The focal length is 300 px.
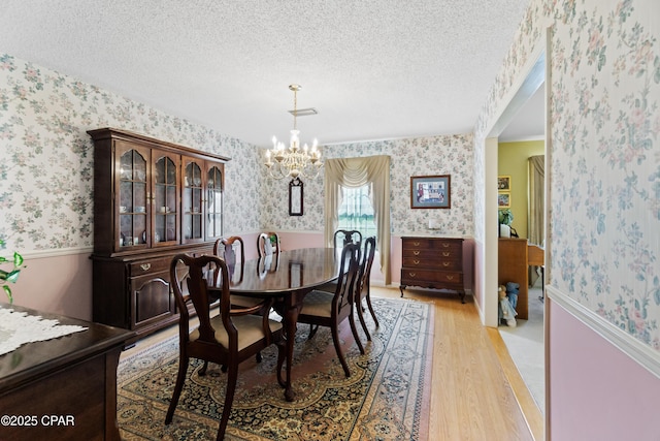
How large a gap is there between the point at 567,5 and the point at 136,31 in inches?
97.7

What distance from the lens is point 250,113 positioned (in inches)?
147

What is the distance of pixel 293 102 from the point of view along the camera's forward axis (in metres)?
3.37

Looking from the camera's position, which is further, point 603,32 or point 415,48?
point 415,48

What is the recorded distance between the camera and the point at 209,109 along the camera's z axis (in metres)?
3.65

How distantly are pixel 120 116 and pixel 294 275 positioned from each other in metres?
2.62

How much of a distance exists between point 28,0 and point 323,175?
13.6 ft

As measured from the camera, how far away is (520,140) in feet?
16.1

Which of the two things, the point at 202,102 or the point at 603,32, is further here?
the point at 202,102

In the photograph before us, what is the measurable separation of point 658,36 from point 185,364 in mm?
2456

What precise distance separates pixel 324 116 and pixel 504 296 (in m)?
3.02

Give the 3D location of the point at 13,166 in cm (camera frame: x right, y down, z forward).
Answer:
(-257, -44, 247)

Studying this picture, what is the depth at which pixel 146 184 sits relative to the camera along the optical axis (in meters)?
3.16

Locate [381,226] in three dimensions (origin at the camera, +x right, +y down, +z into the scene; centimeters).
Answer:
(86, 10, 511)

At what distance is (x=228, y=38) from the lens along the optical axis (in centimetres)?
214

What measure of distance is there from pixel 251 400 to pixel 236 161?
392cm

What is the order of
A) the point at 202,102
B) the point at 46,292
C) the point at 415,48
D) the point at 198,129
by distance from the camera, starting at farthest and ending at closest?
the point at 198,129, the point at 202,102, the point at 46,292, the point at 415,48

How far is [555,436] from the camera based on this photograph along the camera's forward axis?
1401 millimetres

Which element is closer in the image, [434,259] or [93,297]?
[93,297]

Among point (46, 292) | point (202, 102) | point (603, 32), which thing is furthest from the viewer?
point (202, 102)

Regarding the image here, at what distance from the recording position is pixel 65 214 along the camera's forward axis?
2.80m

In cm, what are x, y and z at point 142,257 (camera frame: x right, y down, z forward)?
(-185, 37, 299)

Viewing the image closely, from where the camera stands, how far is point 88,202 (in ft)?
9.71
